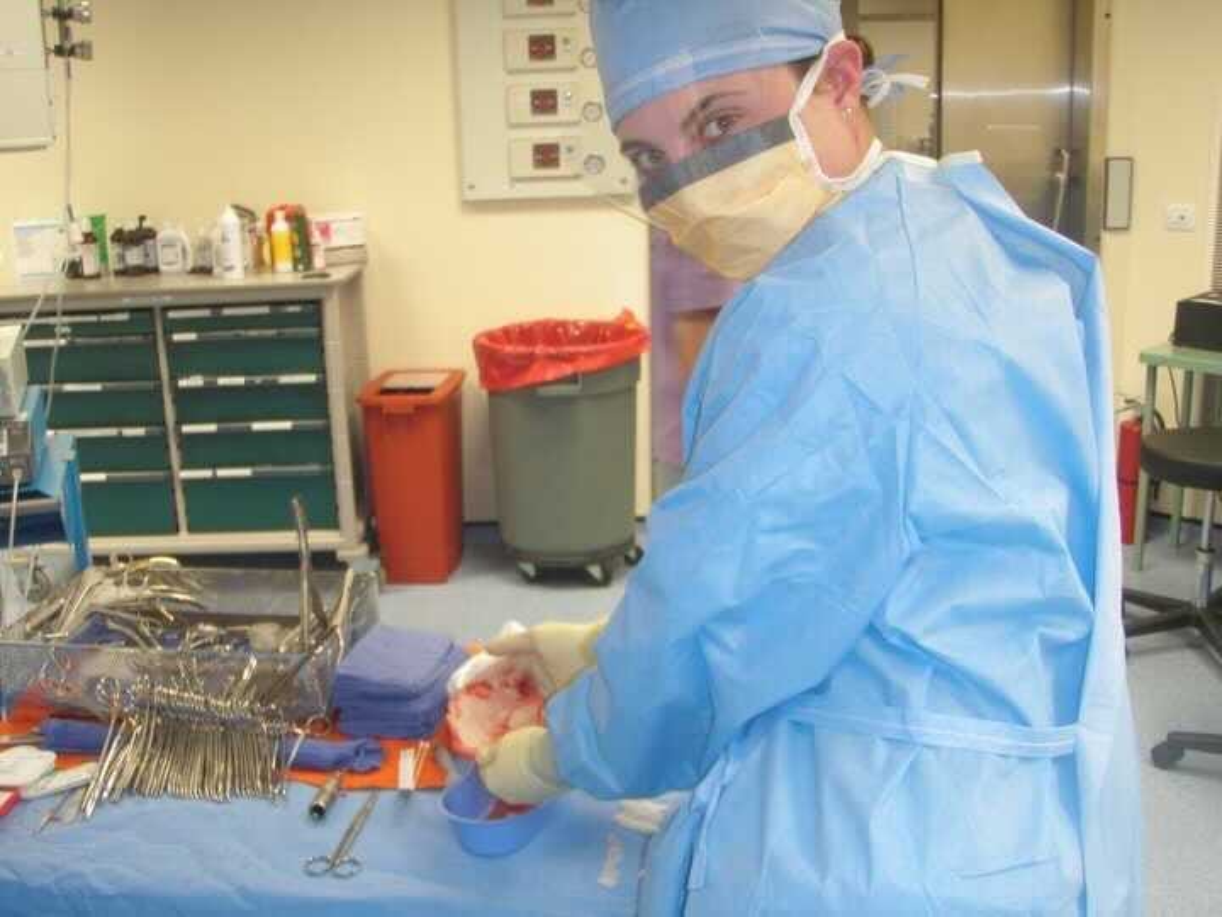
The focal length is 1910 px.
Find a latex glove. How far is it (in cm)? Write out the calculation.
Position in the image: (552, 651)
Edges: (484, 651), (593, 647)
Size in the image = √((593 - 484)² + (651 - 647)²) = 109 px
Actual size ≈ 17.4 cm
Depth = focal length · actual size / size in the image = 1910 · 17.4 / 109 = 304.9 cm
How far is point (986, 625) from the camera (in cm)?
246.2
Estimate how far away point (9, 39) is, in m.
3.40
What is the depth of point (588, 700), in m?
2.59
